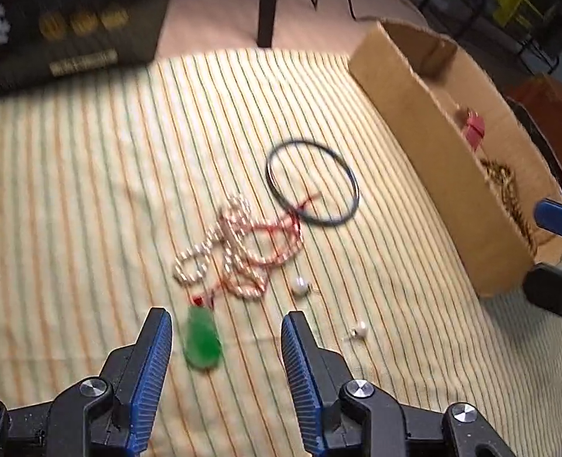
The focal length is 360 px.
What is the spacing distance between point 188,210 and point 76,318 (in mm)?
83

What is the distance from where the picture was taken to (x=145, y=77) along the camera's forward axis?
0.224m

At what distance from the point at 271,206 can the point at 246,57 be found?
0.458ft

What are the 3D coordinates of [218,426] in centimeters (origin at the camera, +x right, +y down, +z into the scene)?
(-2.6, 9.4, 15.0)

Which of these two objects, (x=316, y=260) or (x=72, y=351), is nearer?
(x=72, y=351)

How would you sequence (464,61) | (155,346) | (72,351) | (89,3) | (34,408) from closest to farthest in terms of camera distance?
(34,408)
(155,346)
(72,351)
(89,3)
(464,61)

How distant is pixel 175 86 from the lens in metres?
0.230

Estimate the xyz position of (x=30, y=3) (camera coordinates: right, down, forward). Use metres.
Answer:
(-0.138, -0.133, 0.140)

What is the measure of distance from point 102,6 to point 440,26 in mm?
2017

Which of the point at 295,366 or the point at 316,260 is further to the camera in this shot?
the point at 316,260

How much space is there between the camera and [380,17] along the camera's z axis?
0.457 metres

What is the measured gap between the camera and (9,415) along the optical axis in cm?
5.9

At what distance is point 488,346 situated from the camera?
24.7 centimetres

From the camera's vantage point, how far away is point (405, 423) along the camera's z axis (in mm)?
70

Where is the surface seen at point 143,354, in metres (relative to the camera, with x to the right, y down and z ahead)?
(-0.036, 0.034, 0.087)

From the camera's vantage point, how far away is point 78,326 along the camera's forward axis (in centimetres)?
14.2

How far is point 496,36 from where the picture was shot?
2.091m

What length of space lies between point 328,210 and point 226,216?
0.070m

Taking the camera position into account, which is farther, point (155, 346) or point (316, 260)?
point (316, 260)

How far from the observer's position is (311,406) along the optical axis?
78mm

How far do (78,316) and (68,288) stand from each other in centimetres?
1.5

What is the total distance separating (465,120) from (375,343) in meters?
0.223

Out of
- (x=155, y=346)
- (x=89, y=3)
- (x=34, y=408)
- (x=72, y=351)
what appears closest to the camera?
(x=34, y=408)
